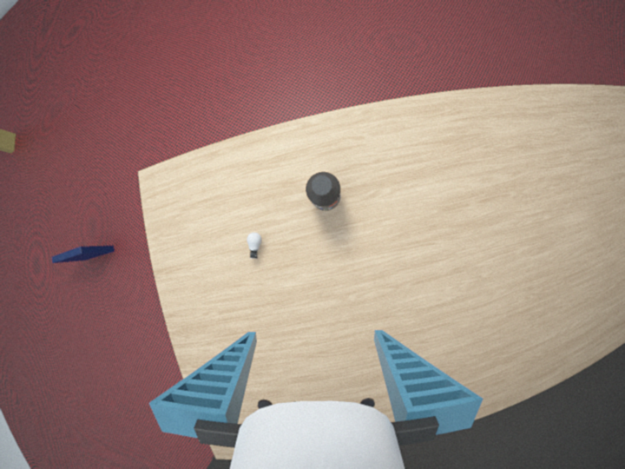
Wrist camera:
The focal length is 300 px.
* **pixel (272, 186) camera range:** 22.7 in
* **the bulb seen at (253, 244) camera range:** 21.7 in
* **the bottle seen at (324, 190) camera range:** 17.6 in
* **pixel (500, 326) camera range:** 20.8 in
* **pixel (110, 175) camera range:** 63.4 in
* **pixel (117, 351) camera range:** 62.9 in
